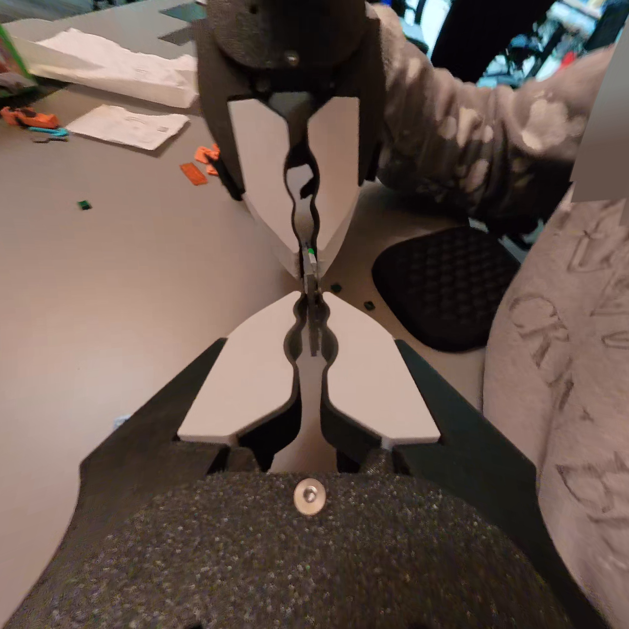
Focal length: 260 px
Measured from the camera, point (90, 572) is 0.040 m away.
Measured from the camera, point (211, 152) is 0.315 m away.
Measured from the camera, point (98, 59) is 0.395 m away.
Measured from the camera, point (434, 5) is 2.903 m away.
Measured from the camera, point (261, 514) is 0.046 m away.
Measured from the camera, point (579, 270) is 0.182 m away.
